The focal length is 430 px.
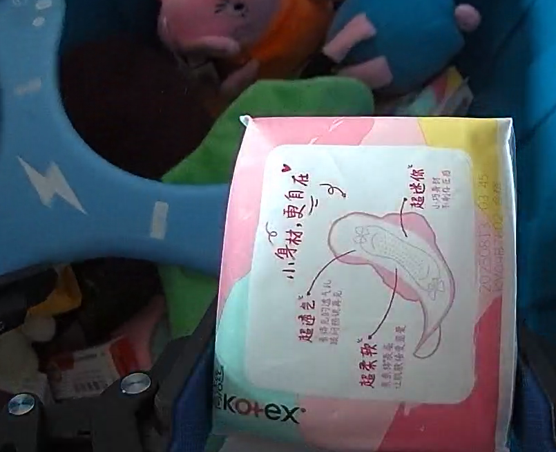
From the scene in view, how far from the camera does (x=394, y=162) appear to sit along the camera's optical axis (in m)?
0.090

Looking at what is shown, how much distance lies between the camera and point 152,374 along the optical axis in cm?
8.7

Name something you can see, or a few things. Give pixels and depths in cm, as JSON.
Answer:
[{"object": "pack", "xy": [365, 266], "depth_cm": 8.6}]

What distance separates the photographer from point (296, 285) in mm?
89

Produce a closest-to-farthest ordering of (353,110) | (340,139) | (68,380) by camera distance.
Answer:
(340,139), (68,380), (353,110)

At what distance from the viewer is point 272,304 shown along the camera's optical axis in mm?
90

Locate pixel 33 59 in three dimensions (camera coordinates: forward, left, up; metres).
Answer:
(0.186, 0.134, 0.081)

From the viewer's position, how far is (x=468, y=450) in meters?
0.073

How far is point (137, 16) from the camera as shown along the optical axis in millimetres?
372

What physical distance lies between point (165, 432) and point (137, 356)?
0.490ft

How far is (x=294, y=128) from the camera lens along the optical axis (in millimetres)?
99

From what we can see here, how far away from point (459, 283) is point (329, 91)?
0.635 feet

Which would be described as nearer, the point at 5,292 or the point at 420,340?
the point at 420,340

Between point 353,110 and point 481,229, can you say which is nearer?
point 481,229

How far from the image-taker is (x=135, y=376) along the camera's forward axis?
0.085m

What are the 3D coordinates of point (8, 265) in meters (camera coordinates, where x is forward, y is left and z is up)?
(0.149, 0.111, -0.019)
